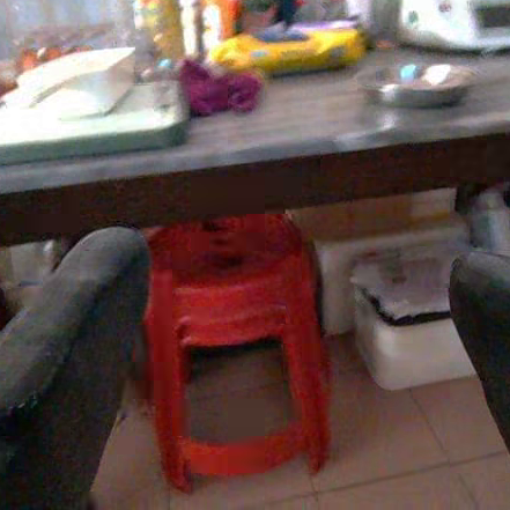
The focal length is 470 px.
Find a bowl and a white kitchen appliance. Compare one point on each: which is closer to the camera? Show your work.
Bowl: at (438, 90), depth ≈ 55.2 cm
White kitchen appliance: at (464, 1), depth ≈ 87.5 cm
Compare the depths: 55.2 < 87.5
Closer to the camera: bowl
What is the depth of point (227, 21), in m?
0.849
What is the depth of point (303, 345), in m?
0.786
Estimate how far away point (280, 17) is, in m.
0.987
